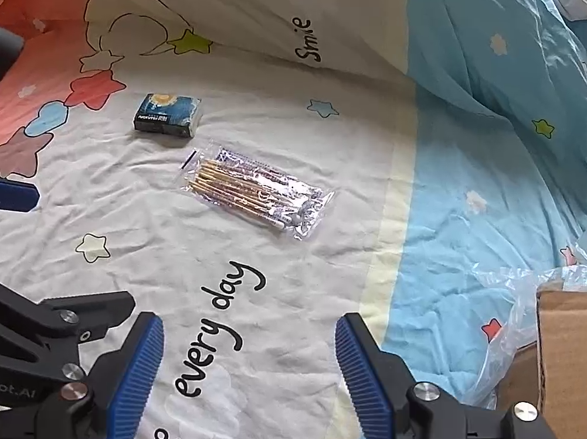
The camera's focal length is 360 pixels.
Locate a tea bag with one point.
Tea bag not visible.
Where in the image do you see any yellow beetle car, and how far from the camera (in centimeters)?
No yellow beetle car visible.
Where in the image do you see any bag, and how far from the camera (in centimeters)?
(257,191), 32 centimeters
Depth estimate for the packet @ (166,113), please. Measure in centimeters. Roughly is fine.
35 centimeters.
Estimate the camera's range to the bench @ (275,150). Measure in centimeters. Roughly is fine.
Not in this picture.
